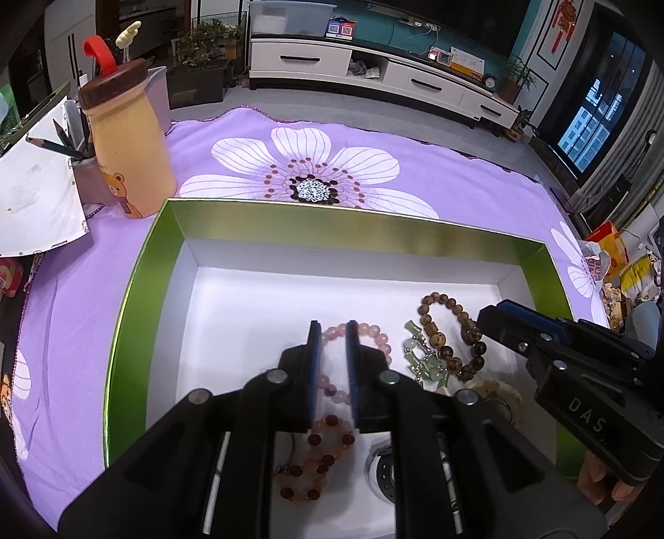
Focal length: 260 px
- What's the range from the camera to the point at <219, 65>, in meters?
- 1.045 m
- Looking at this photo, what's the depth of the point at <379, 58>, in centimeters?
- 124.4 cm
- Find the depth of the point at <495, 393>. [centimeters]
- 12.8 cm
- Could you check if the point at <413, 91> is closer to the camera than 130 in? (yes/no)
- yes
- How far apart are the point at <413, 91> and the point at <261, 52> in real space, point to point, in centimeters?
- 101.1 cm
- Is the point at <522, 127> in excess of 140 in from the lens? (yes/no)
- no
